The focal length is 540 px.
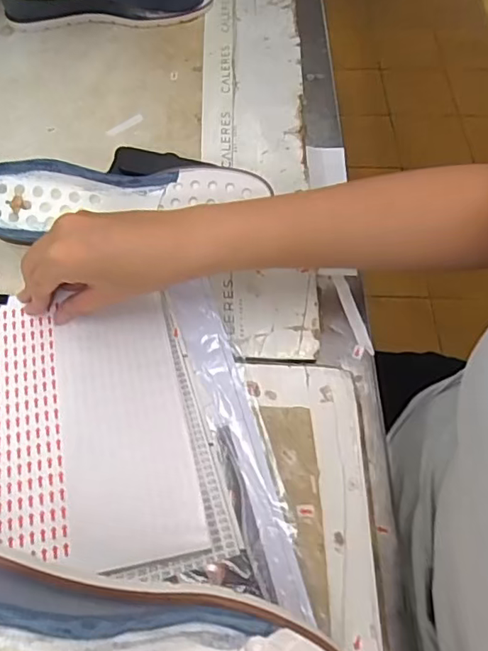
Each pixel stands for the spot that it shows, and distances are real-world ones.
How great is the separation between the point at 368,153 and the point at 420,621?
4.464 feet

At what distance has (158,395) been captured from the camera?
40.4cm

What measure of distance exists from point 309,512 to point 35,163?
12.77 inches

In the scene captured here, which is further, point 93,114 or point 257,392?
point 93,114

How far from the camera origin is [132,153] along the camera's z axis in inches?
19.24

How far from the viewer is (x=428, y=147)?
1.624 meters

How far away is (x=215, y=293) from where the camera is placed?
1.467 ft

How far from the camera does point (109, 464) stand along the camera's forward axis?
382mm

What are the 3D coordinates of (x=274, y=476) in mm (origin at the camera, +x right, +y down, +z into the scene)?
(18, 99, 390)

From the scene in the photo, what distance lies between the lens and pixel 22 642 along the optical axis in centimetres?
18.6

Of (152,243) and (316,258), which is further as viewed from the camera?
(316,258)

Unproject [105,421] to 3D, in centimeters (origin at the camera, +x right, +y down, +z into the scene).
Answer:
(-10.1, 6.7, 39.3)

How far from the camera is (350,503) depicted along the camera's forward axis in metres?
0.392

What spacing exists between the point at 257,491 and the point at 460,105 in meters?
1.609

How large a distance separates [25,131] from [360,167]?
3.958 ft

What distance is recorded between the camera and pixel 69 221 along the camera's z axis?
35.4cm

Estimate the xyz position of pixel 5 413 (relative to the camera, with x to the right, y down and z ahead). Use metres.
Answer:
(-0.175, 0.064, 0.390)

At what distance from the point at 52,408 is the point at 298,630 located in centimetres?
23.4

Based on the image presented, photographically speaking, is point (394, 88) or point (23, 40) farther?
point (394, 88)

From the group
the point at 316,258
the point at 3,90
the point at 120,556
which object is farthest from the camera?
the point at 3,90

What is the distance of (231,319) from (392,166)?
1.308m

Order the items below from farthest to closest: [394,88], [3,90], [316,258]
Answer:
[394,88] → [3,90] → [316,258]

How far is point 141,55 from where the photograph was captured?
55.3cm
